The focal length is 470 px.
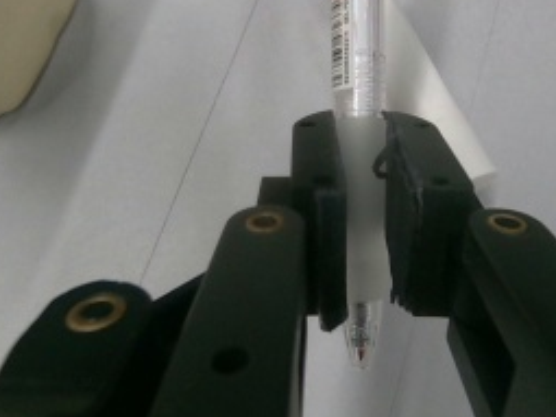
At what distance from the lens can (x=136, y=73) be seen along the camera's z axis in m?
0.19

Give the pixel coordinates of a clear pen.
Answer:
(356, 36)

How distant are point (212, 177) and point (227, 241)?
0.333 ft

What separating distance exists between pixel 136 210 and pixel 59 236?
0.094ft

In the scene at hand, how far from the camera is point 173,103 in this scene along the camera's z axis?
0.18 meters

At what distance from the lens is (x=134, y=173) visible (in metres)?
0.18

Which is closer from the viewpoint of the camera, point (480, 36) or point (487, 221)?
point (487, 221)

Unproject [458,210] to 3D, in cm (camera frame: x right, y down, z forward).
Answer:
(3.1, 0.0, 7.8)

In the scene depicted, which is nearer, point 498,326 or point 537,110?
point 498,326

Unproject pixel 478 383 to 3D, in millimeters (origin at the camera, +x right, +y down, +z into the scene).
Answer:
(32, 27, 72)

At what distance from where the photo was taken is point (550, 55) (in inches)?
6.47

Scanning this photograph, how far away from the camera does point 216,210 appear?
17.0cm

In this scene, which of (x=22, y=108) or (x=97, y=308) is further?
(x=22, y=108)

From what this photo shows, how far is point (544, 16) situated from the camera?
0.553ft

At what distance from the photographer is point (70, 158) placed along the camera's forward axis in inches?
7.24

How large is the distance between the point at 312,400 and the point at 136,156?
0.11 m

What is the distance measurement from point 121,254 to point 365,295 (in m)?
0.10

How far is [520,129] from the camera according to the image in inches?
6.28
